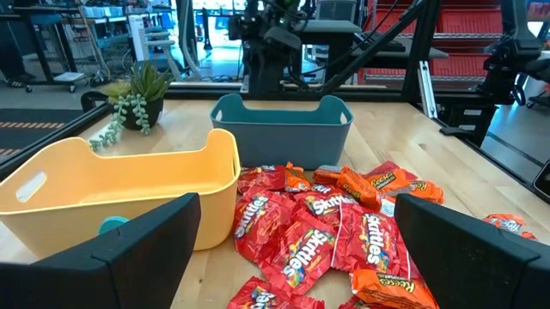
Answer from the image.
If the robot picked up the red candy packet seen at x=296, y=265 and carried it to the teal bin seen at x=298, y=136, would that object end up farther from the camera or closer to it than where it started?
farther

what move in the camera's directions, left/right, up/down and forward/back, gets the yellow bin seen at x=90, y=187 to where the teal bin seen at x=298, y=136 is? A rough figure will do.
right by 10 inches, up by 3 inches, forward by 1 inch

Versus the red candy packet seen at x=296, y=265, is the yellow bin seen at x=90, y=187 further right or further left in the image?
left

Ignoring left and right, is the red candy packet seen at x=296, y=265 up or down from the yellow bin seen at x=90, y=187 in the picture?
down

